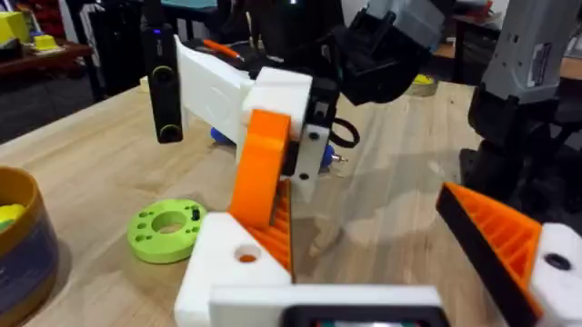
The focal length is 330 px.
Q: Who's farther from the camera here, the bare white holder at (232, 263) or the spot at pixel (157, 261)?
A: the spot at pixel (157, 261)
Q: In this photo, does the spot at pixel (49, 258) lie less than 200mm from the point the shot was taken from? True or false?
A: false
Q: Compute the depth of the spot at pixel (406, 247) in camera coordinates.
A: around 38.2cm
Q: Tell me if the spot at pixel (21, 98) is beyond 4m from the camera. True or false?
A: false
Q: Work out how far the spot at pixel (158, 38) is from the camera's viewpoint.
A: around 27.6cm
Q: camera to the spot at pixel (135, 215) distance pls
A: around 37.7cm
